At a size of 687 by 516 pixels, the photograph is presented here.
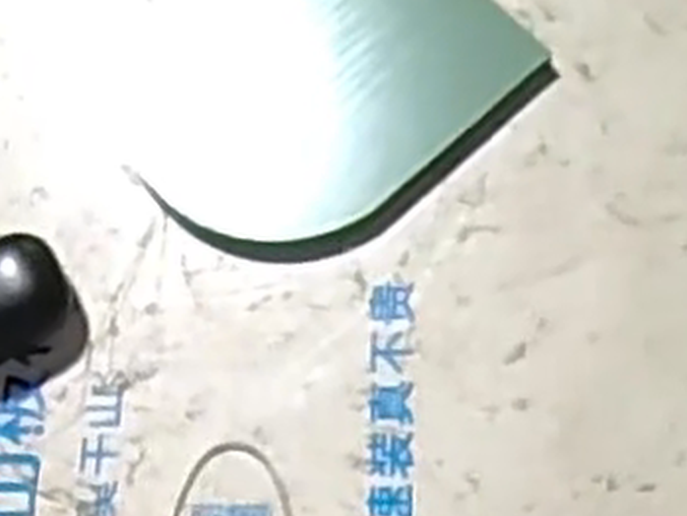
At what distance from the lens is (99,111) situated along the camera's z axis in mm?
649

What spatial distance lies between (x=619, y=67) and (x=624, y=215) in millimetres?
72

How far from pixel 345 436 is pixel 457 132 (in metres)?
0.146

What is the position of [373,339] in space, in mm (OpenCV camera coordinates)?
(13, 36, 604)

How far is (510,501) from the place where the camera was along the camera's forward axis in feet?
1.891

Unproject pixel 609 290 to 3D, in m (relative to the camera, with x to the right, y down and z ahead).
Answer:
(0.114, 0.014, 0.597)

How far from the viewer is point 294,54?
64.9 centimetres

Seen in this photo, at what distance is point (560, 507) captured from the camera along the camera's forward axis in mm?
574

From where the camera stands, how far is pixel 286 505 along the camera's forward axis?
0.588m

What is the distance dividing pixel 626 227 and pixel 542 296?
48 mm

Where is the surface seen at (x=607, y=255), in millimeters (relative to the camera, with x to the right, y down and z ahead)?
(115, -1, 602)

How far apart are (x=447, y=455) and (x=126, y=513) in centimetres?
13.9

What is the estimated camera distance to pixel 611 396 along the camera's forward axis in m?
0.585

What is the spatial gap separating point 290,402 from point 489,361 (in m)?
0.088

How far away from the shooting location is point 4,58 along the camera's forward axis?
0.661m

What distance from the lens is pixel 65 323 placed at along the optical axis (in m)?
0.617

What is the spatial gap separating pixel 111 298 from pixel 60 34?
0.135 meters

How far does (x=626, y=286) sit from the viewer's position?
0.597 m
